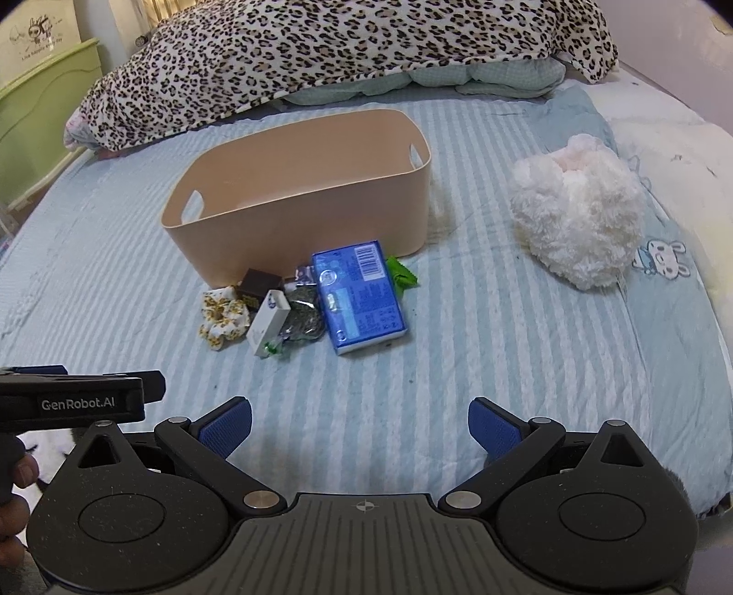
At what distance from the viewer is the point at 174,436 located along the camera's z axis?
0.077 meters

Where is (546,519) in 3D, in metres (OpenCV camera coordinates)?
(0.032, 0.036, 0.048)

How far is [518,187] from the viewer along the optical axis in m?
0.305

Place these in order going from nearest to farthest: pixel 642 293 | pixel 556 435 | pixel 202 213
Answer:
pixel 556 435 < pixel 642 293 < pixel 202 213

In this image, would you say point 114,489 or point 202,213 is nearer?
point 114,489

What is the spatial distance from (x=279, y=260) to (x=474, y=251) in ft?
0.719

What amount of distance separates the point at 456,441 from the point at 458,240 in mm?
233

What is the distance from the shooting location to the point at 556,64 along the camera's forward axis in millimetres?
546

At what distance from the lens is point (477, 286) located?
350 millimetres

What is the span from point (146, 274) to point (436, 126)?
1.856ft

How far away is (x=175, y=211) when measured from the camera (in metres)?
0.347

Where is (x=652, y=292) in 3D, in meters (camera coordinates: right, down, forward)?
(0.352, -0.035, 0.311)

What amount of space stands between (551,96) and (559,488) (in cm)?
91.7

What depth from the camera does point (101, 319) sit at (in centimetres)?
39.3

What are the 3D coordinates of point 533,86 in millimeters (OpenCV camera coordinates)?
(400, -561, 603)

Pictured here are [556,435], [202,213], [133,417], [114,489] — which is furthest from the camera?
[202,213]

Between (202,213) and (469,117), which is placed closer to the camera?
(202,213)

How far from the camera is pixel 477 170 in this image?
0.471m

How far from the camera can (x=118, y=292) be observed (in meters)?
0.418

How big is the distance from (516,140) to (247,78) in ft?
1.966

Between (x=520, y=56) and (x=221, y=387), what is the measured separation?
31.81 inches

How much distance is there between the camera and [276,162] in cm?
44.9

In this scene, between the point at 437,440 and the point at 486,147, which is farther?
the point at 486,147
